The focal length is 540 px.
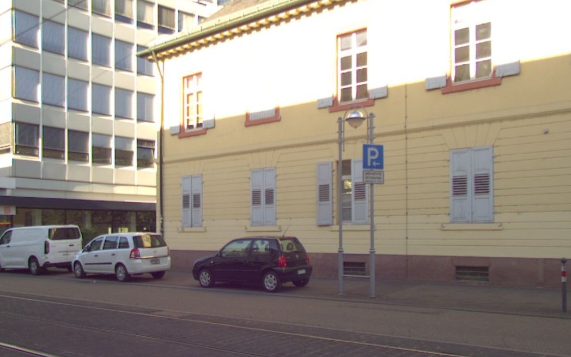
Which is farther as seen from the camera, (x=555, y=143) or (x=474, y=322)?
(x=555, y=143)

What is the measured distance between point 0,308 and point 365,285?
9.79 m

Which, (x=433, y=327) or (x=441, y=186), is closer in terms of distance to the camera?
(x=433, y=327)

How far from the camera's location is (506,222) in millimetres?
15187

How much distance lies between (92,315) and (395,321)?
5.51m

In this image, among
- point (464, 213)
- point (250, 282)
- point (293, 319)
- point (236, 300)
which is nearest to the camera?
point (293, 319)

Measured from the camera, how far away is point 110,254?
58.0ft

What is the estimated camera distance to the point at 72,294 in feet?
47.5

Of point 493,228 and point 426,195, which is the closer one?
point 493,228

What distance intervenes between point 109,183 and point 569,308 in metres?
29.7

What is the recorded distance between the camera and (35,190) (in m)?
31.0

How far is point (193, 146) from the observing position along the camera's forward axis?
21.7 m

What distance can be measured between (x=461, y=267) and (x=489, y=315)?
4.97 meters

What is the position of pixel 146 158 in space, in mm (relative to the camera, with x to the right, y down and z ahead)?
(-9873, -1419, 37985)

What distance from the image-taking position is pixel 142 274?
17.1 meters

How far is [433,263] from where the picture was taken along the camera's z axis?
1608 centimetres

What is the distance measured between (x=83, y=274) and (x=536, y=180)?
47.9ft

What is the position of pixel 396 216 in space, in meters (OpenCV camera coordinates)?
(3.28, 1.13, 16.82)

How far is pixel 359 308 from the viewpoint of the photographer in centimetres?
1174

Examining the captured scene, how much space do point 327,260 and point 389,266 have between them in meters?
2.09

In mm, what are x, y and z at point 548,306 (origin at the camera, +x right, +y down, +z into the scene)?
(5349, 2571, 11797)

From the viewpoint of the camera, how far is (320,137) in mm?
18375

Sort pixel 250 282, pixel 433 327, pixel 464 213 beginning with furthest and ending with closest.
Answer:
1. pixel 464 213
2. pixel 250 282
3. pixel 433 327
